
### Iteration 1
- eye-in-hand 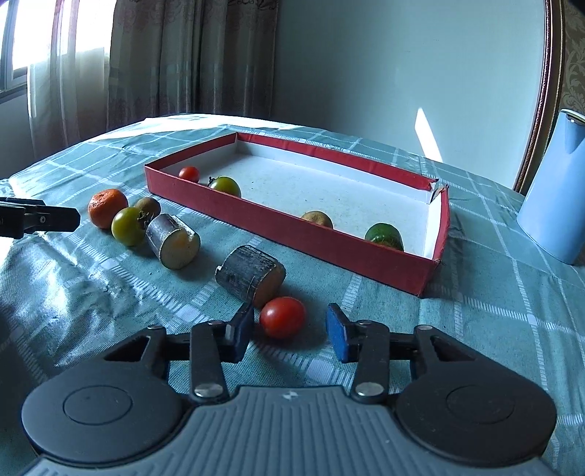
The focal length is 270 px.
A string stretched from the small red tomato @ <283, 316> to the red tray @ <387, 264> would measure 91 mm.
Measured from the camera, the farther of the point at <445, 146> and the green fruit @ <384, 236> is the point at <445, 146>.

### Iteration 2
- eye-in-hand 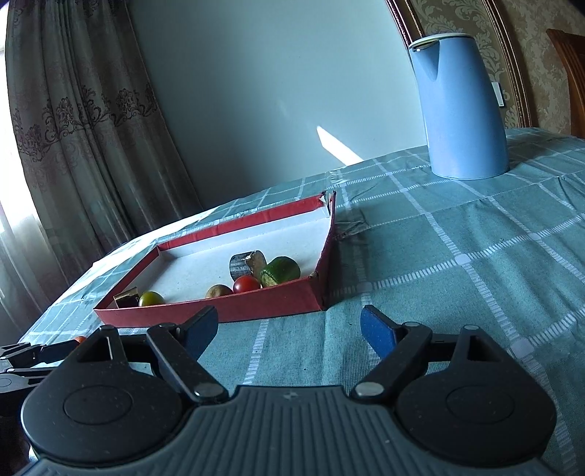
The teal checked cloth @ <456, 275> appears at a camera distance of 189 mm.
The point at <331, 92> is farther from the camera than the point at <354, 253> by 670 mm.

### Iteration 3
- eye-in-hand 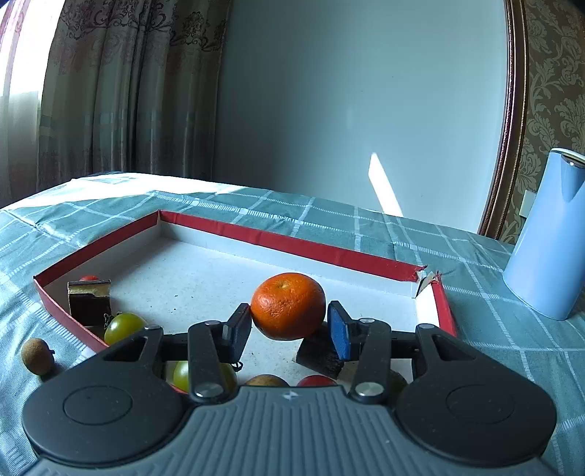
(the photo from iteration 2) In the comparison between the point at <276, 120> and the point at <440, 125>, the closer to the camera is the point at <440, 125>.
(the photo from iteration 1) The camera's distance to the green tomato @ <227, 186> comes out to 248 mm.
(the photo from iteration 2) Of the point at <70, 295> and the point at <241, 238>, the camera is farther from the point at <70, 295>.
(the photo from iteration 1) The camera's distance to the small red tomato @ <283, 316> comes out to 148 mm.
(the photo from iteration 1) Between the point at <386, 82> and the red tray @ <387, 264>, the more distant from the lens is the point at <386, 82>.
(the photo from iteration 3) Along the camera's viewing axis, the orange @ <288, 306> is 119 mm out.
